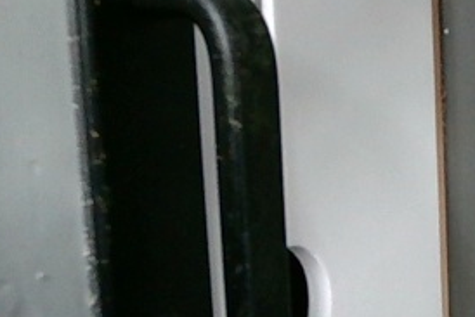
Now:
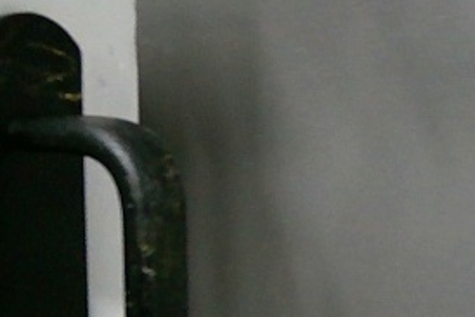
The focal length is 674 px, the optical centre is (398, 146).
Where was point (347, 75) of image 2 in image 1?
out of view
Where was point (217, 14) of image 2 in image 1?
out of view
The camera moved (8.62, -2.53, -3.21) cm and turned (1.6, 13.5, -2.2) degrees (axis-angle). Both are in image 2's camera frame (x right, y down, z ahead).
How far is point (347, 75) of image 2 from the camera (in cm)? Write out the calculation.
Same point in image 1: out of view, so can't triangulate
Depth by eye ≈ 28.3 cm
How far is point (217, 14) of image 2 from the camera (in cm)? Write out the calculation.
Same point in image 1: out of view, so can't triangulate
Depth by eye ≈ 29.7 cm
